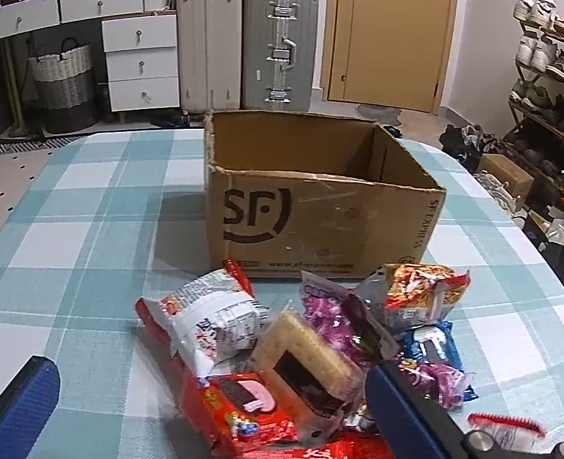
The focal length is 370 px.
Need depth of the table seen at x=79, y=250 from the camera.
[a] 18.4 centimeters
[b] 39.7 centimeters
b

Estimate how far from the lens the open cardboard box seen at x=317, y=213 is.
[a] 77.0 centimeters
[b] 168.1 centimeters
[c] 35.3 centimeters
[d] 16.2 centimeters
c

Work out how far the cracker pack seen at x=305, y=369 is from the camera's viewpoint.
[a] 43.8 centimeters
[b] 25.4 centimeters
b

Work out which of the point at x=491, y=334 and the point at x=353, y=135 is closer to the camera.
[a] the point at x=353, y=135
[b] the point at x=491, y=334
b

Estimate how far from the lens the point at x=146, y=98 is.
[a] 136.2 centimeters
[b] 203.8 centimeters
b

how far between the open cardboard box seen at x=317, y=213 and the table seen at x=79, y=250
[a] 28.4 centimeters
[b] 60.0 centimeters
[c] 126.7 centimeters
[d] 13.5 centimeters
a

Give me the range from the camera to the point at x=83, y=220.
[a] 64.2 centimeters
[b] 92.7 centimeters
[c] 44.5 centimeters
c

